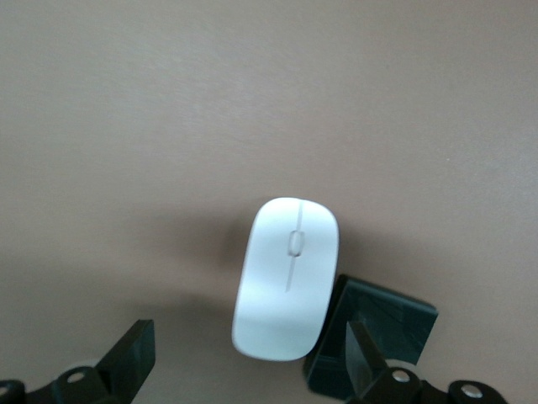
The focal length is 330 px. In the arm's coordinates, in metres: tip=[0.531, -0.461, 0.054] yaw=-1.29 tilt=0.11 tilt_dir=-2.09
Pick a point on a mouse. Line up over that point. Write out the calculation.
Mouse: at (287, 281)
Spot straight below the gripper: (249, 291)
Gap right in the picture: about 0.024 m
Gap up in the picture: about 0.005 m
Picture right, in the arm's axes = (cos(yaw), sin(yaw)) = (cos(-1.29), sin(-1.29)) = (0.277, -0.961)
Picture up, in the arm's axes = (-sin(yaw), cos(yaw)) = (0.961, 0.277)
Move = gap right * picture right + gap up * picture up = 0.024 * (0.277, -0.961) + 0.005 * (0.961, 0.277) = (0.011, -0.022) m
New position = tip + move = (0.531, -0.461) + (0.011, -0.022) = (0.542, -0.483) m
Length of the move = sqrt(0.011^2 + (-0.022)^2) = 0.025 m
Lined up before the move (within 0.02 m)? 0.025 >= 0.02, so no
